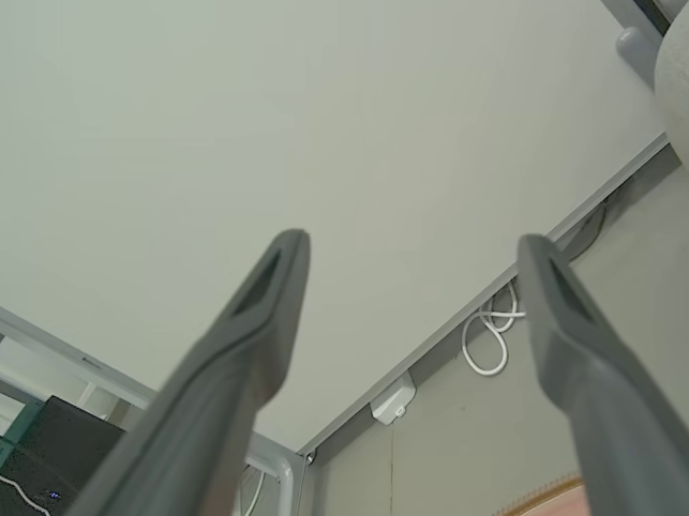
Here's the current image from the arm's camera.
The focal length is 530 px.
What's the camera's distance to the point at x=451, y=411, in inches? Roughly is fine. 36 inches
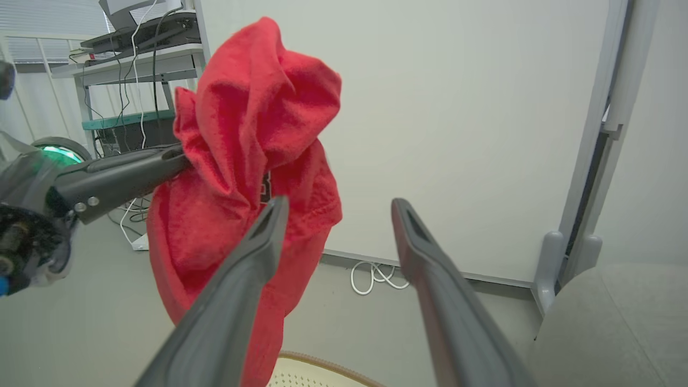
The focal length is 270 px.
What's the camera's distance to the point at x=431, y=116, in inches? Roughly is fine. 25 inches
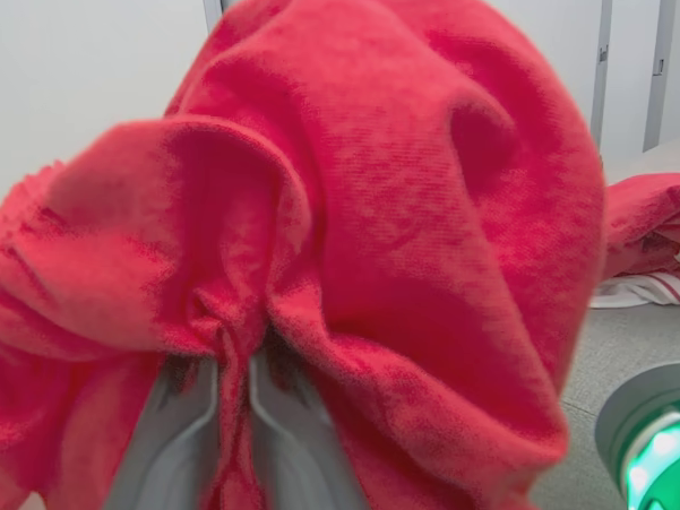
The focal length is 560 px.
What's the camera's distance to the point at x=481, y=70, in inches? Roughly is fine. 4 inches
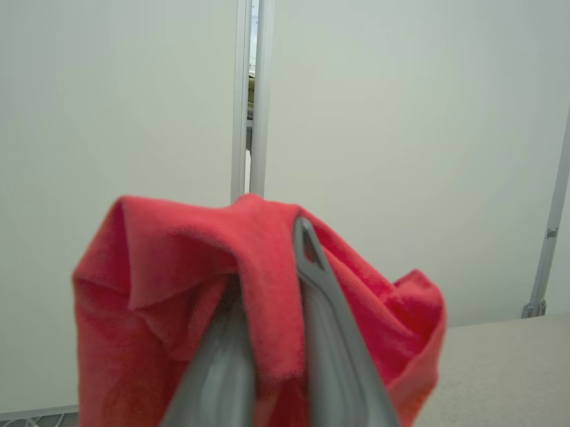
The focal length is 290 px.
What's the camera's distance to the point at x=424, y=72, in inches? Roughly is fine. 29 inches
